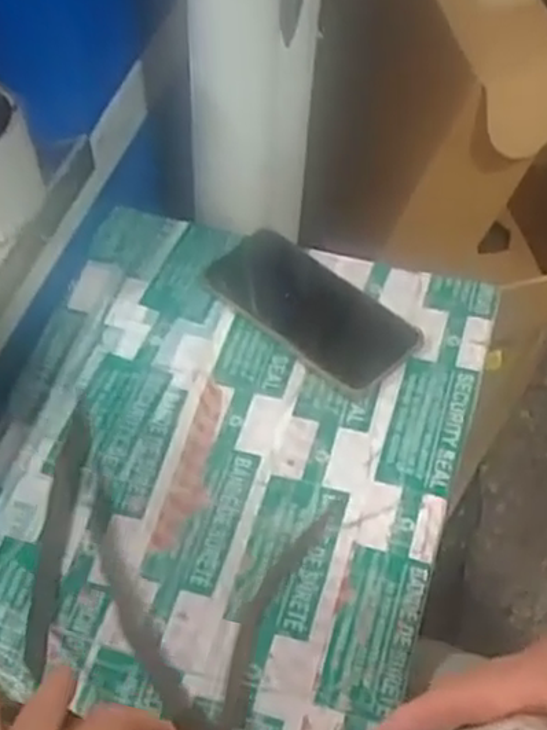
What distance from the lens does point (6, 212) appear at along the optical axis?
0.613 meters

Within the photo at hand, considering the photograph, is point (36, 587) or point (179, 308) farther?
point (179, 308)

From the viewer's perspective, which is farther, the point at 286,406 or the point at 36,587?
the point at 286,406

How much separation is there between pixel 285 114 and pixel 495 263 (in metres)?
0.389

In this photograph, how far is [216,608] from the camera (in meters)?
0.543

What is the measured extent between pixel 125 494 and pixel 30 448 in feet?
0.254

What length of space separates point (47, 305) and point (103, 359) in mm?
67

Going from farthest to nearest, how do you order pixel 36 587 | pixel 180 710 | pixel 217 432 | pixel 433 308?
1. pixel 433 308
2. pixel 217 432
3. pixel 36 587
4. pixel 180 710

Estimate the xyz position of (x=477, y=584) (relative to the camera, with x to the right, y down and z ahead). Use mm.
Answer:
(295, 318, 1278)

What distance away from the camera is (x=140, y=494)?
0.591m

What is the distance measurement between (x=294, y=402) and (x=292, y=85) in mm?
258

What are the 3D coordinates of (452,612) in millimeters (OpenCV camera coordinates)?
(256, 352, 1253)

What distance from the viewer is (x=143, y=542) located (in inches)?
22.22

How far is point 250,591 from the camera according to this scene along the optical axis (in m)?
0.549

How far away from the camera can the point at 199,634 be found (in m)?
0.531

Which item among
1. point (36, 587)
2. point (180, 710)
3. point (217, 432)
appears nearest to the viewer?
point (180, 710)

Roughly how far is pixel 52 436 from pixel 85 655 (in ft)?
0.537

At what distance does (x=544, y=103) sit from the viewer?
29.50 inches

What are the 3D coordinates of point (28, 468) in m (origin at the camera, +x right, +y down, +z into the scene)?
(-0.167, 0.070, 0.603)

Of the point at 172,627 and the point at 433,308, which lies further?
the point at 433,308

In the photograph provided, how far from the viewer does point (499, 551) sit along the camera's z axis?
4.299 feet

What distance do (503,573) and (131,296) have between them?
81.9 cm

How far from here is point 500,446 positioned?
1407 mm
